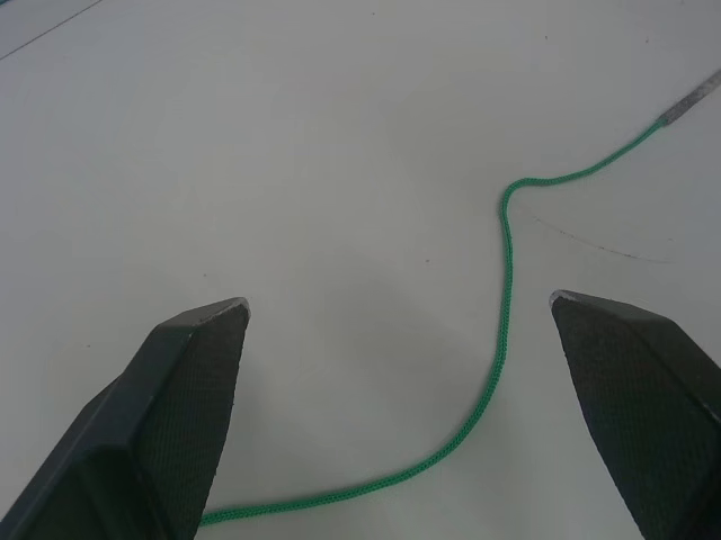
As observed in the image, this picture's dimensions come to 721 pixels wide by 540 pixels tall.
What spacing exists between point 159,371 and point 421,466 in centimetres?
8.8

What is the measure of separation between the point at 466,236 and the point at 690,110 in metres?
0.118

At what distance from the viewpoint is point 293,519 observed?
120 mm

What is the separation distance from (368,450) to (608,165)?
145 mm

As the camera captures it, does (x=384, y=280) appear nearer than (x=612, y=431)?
No

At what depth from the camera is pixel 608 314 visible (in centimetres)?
7.9

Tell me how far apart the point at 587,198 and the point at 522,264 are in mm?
42

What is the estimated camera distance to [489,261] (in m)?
0.161

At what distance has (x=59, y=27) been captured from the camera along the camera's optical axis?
242 mm

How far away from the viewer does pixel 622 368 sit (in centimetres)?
7.5

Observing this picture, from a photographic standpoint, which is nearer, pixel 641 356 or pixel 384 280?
pixel 641 356

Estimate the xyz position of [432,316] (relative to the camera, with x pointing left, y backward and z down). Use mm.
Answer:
(-24, -151, 16)

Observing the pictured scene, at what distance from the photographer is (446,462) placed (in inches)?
4.99

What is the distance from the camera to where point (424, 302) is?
0.505ft

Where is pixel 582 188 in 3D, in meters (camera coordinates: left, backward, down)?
(-0.088, -0.175, -0.032)

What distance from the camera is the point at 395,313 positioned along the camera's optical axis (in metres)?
0.152

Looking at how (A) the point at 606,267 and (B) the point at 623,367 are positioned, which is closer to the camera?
(B) the point at 623,367

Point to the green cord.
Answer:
(503, 304)
